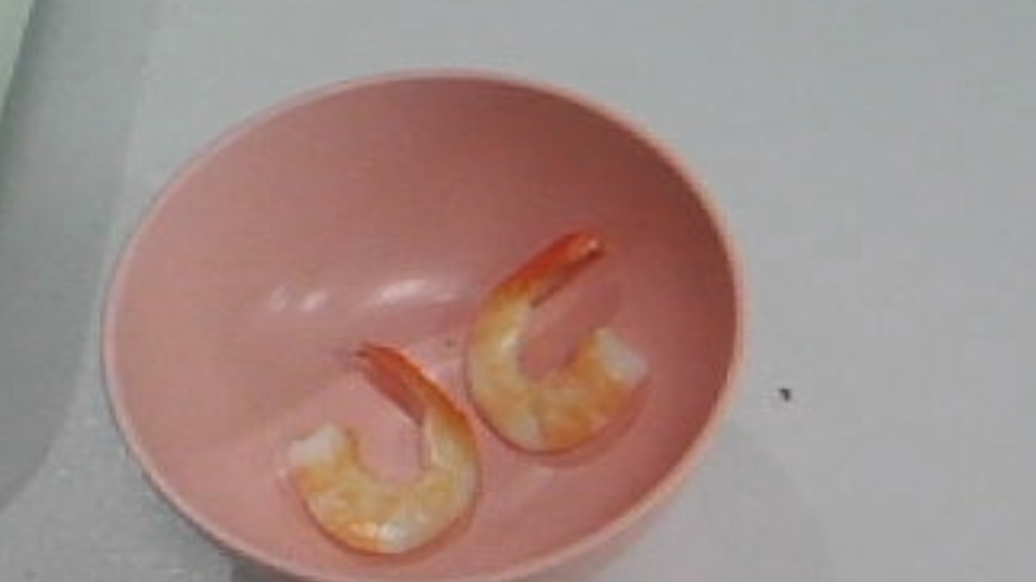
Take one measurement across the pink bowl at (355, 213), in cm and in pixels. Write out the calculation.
True span ≈ 13.2 cm
Opposite edges: (108, 321), (738, 347)
Span in the image = √((738 - 108)² + (347 - 321)²) = 631 px
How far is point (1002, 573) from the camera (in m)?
0.36
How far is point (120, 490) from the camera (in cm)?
37.8
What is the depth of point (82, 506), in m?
0.38
